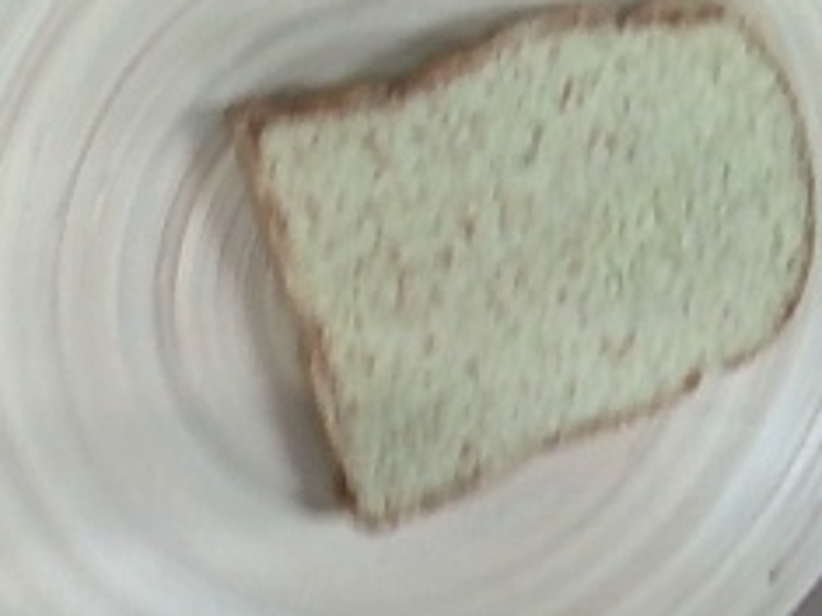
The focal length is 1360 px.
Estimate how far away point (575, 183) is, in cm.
35.2
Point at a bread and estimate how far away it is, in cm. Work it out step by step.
Pixel: (536, 232)
Edge pixels: (300, 318), (806, 156)
Size in pixels = sqrt((806 - 300)**2 + (318 - 156)**2) = 531 px
Actual size ~ 14.1 cm
Depth = focal length * actual size / size in pixels = 1360 * 14.1 / 531 = 36.1 cm
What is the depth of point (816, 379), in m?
0.40
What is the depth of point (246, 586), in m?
0.38
